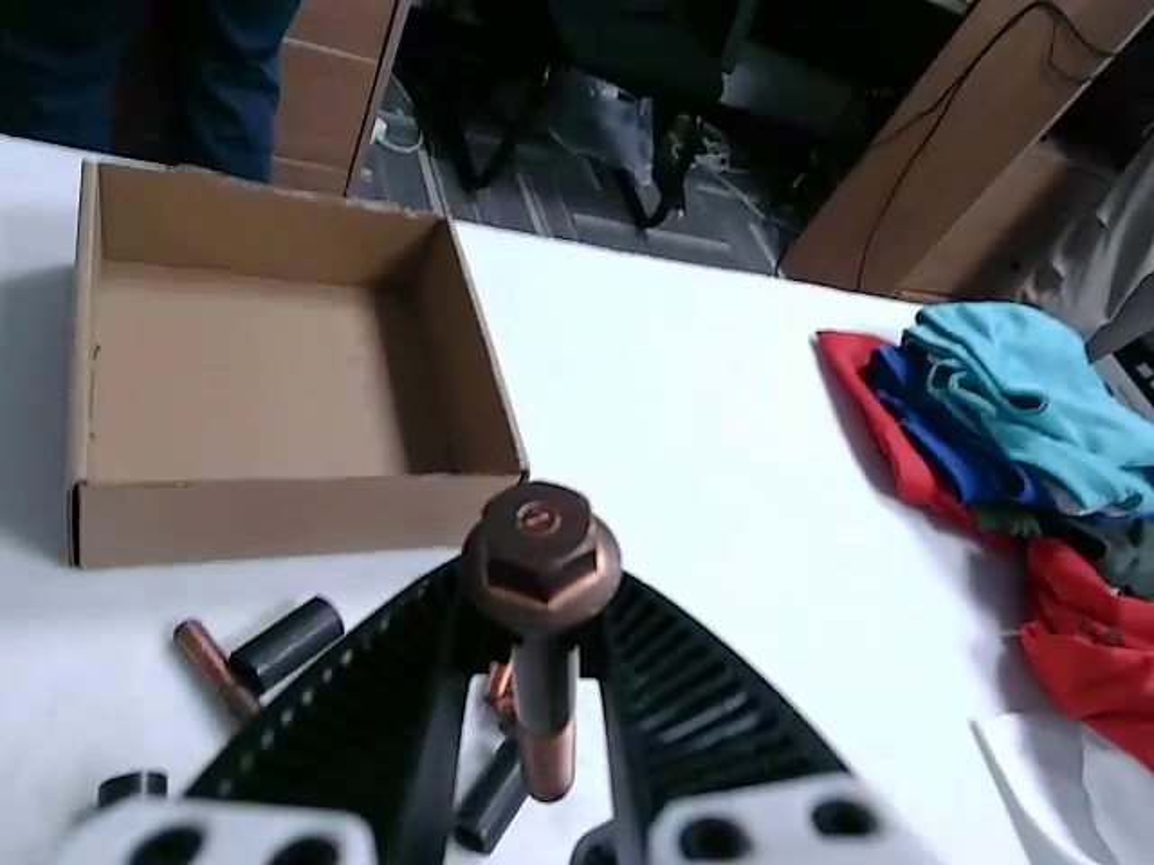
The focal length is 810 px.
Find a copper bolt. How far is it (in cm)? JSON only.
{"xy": [193, 640], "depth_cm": 26.5}
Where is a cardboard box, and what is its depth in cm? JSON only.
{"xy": [291, 391], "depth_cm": 35.0}
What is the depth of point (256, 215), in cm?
35.5
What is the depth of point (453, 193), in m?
1.764
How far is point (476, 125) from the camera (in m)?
1.945
